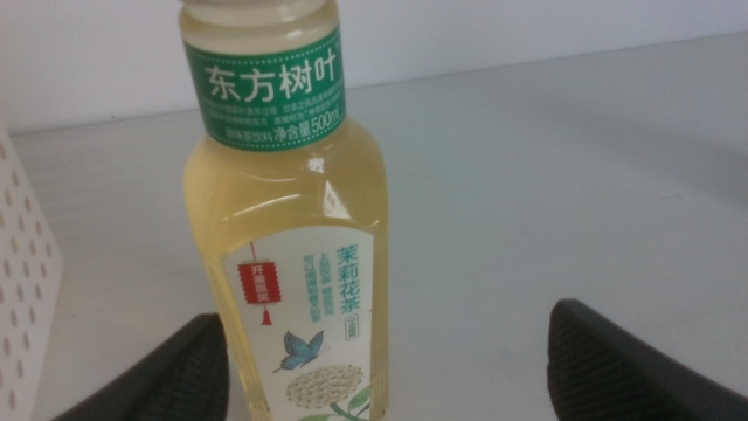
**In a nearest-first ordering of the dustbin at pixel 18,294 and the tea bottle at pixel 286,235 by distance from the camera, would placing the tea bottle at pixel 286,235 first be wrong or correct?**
Correct

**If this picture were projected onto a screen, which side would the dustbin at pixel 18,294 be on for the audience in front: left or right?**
Left

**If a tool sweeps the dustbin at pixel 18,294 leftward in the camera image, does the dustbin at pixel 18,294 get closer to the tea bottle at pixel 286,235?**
No

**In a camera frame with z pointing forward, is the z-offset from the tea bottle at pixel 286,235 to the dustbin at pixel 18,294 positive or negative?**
Positive

